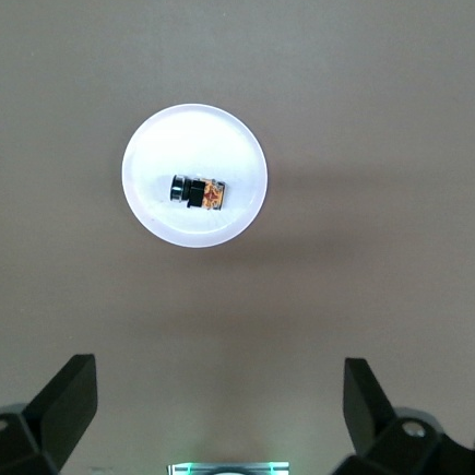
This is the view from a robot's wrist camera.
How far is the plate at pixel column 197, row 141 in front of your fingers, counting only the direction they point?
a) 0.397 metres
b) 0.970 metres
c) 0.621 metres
a)
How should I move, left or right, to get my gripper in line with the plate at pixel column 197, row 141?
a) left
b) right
a)
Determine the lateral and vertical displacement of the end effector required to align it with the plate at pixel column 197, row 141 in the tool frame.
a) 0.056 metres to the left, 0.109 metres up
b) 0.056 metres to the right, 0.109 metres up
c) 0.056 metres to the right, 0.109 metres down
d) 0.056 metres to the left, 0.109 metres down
a)
